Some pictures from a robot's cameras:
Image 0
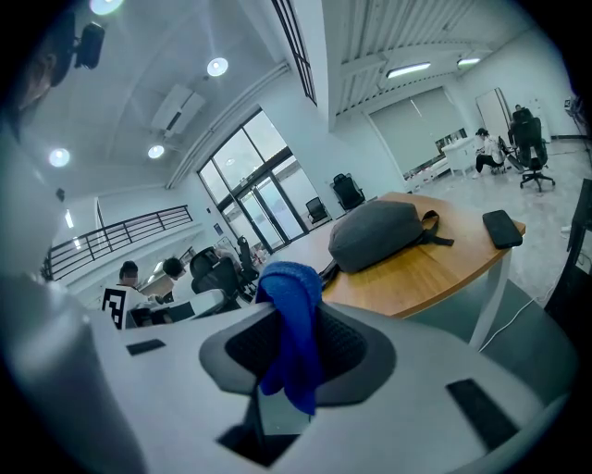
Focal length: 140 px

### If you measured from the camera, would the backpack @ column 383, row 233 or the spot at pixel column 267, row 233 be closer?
the backpack @ column 383, row 233

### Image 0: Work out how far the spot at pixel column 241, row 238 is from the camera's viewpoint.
8.4 feet

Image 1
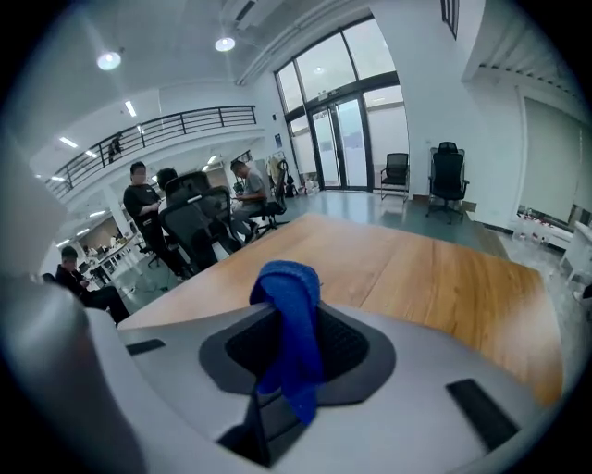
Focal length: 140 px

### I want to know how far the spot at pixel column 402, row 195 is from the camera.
9.0 feet

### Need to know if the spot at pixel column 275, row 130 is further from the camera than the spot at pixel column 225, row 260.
yes

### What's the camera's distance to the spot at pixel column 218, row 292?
1.2 feet

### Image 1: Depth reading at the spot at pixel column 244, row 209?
6.3 feet

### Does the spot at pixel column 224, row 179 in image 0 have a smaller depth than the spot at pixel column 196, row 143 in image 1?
no

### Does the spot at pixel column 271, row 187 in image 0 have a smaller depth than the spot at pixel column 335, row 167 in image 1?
no

